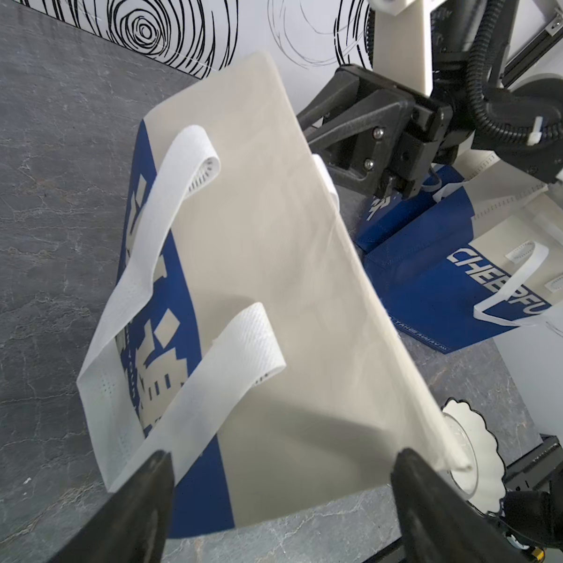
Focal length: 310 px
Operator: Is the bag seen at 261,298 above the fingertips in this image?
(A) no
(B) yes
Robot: (B)
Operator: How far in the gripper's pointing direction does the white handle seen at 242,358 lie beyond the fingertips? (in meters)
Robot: 0.022 meters.
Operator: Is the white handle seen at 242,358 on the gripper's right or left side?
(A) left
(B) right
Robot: (A)
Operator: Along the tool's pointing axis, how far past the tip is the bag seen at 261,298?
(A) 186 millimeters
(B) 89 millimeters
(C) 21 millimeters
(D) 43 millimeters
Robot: (D)
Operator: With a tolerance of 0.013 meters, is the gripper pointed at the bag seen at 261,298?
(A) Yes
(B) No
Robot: (B)
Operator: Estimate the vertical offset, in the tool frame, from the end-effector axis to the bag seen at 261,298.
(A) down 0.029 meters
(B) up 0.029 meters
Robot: (B)
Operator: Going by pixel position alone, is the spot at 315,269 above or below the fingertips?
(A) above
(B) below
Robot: (A)
